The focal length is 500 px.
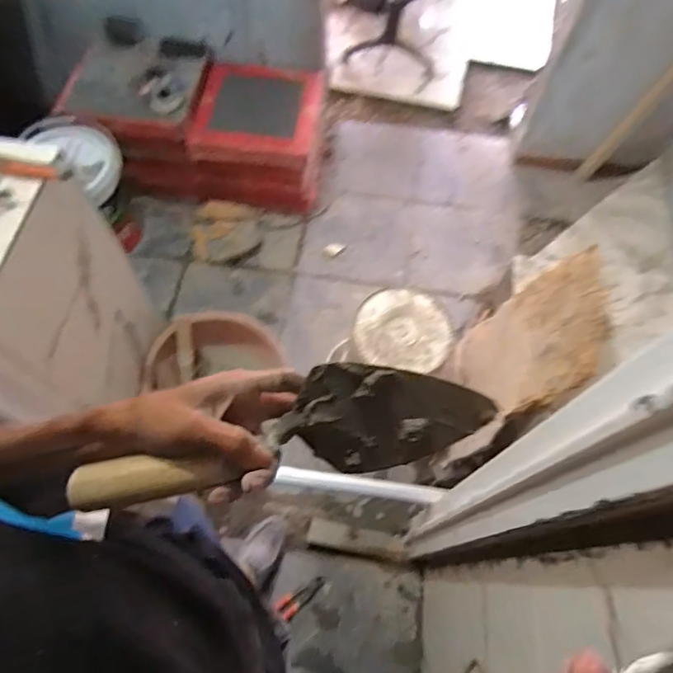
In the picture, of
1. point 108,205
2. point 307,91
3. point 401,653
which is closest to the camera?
point 401,653

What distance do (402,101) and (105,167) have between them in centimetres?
152.2

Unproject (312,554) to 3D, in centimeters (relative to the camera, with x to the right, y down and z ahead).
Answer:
(-6.5, 57.9, 132.6)

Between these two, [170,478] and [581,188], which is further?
[581,188]

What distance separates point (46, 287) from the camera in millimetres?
1026

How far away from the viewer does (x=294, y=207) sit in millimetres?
1818

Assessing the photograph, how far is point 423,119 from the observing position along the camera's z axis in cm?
242.2

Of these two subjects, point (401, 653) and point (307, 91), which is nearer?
point (401, 653)

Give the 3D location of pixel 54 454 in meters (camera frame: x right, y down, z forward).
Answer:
(-0.209, 0.087, 0.369)

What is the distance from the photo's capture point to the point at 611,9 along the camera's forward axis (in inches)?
59.16

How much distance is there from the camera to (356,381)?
34.6 centimetres

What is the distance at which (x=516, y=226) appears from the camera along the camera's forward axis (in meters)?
1.85

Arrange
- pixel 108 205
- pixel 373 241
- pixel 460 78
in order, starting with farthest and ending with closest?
pixel 460 78 > pixel 373 241 > pixel 108 205

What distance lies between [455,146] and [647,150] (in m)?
0.69

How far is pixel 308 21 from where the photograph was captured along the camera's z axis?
5.462 ft

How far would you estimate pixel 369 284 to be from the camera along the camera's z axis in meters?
1.73

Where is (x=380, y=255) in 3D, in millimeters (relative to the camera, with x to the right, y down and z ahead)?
(162, -299, 1837)

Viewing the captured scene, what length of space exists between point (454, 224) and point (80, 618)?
5.938 feet

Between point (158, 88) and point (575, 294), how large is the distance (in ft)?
4.35

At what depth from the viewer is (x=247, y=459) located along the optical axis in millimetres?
325

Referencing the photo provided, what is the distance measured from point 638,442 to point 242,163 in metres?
1.55

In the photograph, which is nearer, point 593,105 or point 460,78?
point 593,105

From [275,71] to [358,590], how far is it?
164.0cm
